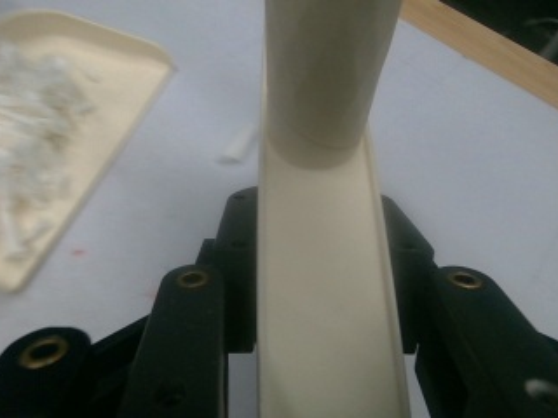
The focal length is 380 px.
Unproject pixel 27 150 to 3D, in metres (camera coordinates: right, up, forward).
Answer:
(-0.141, 0.033, 0.209)

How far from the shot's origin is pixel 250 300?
79mm

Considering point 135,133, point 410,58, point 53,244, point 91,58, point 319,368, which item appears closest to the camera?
point 319,368

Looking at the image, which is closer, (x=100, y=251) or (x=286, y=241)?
(x=286, y=241)

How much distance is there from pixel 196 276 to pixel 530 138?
0.281 m

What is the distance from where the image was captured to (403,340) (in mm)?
78

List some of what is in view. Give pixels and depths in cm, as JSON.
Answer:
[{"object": "dustpan", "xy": [13, 148], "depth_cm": 20.8}, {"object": "brush", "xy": [326, 175], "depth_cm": 9.0}]

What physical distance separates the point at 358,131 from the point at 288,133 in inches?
0.64

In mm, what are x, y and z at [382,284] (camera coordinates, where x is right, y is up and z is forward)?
(21, -15, 77)

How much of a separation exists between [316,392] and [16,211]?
0.189 m

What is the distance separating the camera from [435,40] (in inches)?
12.49

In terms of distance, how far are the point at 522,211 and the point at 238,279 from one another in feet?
0.718

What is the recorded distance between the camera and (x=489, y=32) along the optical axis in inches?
14.55

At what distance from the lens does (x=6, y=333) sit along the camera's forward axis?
16.0 cm

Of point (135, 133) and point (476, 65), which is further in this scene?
point (476, 65)

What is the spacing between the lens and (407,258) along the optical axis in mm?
82

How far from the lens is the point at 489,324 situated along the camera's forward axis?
6.0 centimetres

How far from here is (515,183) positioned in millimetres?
243
